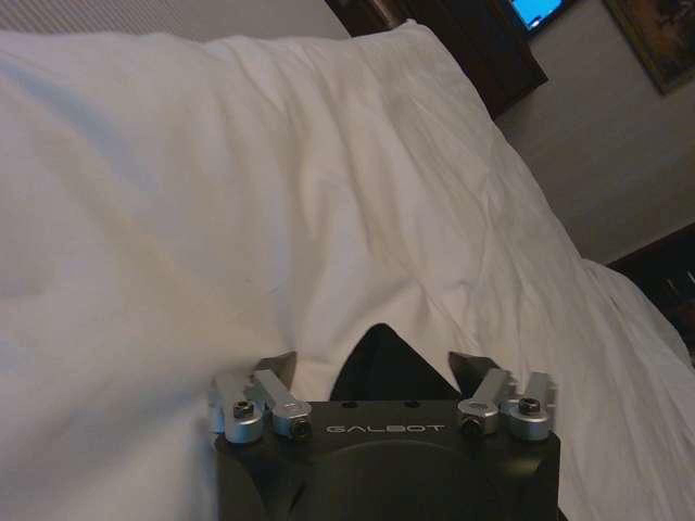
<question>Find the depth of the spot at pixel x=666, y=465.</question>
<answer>approx. 65.8 centimeters</answer>
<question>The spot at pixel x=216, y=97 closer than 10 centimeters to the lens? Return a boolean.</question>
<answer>false</answer>
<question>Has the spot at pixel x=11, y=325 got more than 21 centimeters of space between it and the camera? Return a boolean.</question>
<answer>false</answer>
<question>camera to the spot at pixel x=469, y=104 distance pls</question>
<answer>approx. 101.5 centimeters</answer>
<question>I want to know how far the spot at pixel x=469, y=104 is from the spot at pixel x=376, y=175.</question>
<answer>approx. 76.3 centimeters</answer>
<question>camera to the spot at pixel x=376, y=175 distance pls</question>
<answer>approx. 36.8 centimeters</answer>
